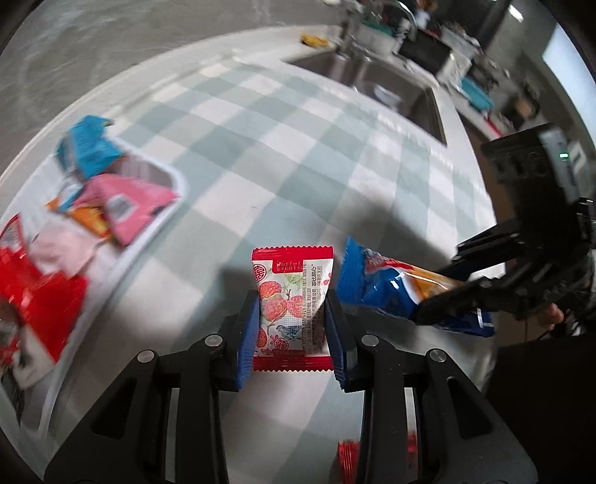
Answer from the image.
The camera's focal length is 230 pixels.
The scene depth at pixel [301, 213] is 193 mm.
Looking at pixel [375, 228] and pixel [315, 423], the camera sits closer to pixel [315, 423].
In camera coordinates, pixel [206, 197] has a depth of 180 mm.
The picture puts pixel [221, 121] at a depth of 232 mm.
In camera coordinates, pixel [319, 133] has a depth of 257 mm.
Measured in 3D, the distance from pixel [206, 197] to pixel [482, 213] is 410 mm.
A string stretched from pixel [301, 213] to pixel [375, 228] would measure 72 mm.
